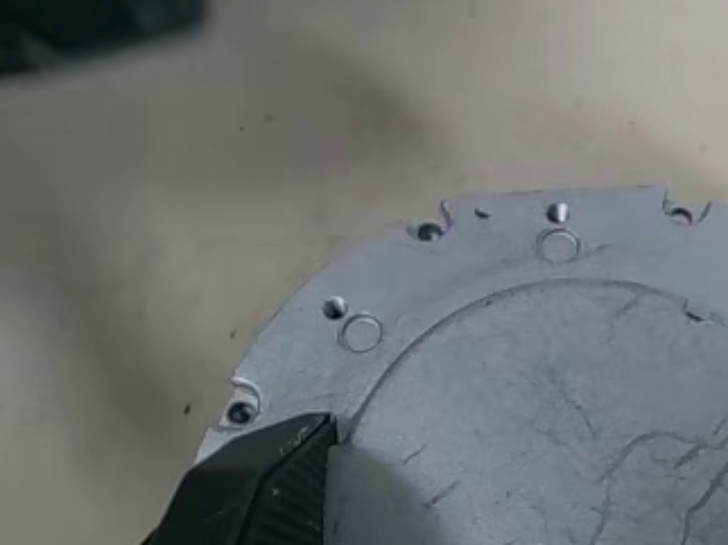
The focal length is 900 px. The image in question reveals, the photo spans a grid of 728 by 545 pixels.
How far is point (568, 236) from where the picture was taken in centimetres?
10.6

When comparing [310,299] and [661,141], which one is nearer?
[310,299]

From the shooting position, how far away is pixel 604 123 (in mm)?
159

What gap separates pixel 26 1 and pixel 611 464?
8.2 cm

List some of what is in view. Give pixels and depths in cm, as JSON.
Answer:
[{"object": "lid", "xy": [588, 525], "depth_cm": 8.7}]

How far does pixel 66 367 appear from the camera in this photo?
0.475 feet

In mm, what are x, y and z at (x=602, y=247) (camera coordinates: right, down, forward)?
(29, -3, 105)

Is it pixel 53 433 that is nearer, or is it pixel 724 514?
pixel 724 514

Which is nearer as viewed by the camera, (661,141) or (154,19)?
(154,19)

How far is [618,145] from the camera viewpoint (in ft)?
0.52

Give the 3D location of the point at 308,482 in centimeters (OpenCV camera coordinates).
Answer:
(-0.5, 2.1, 8.9)

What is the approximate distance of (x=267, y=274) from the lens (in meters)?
0.15

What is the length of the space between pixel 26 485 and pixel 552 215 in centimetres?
8.7

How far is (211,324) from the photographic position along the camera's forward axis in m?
0.15

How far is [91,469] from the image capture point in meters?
0.14

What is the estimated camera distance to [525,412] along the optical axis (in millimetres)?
95
